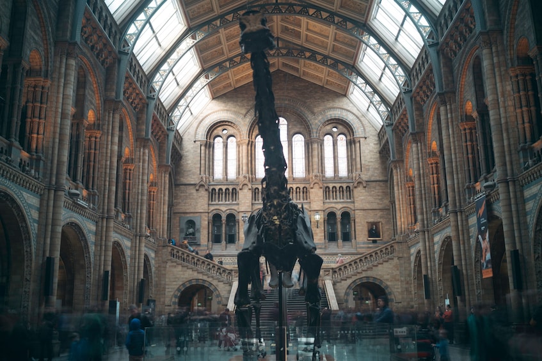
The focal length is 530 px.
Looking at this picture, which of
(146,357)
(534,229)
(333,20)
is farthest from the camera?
(333,20)

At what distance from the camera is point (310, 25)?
34.0 metres

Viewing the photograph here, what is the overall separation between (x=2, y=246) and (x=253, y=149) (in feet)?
85.9

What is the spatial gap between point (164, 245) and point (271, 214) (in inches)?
934

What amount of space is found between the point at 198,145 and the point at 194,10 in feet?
43.4

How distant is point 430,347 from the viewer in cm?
1075

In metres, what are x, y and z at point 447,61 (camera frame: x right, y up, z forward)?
(8.08, 5.48, 24.36)

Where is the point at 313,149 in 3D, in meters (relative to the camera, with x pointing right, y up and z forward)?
(3.24, 2.40, 40.78)

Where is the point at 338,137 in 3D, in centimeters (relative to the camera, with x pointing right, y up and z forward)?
(524, 334, 4150)

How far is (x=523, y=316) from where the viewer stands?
16.5 meters

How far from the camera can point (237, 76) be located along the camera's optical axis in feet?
135

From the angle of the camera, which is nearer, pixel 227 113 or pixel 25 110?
pixel 25 110

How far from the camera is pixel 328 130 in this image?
41.6 m

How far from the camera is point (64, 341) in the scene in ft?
41.5

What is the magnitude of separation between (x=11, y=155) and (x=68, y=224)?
445 centimetres

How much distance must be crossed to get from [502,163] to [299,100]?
25145 millimetres

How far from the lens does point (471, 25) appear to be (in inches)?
843

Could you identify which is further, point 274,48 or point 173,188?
point 173,188

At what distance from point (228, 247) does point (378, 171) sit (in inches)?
496

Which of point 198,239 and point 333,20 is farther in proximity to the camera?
point 198,239

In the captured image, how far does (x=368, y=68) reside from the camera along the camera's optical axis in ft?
113

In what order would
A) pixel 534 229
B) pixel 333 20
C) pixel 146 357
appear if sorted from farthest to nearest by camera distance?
pixel 333 20 → pixel 534 229 → pixel 146 357

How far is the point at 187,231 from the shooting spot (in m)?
39.5
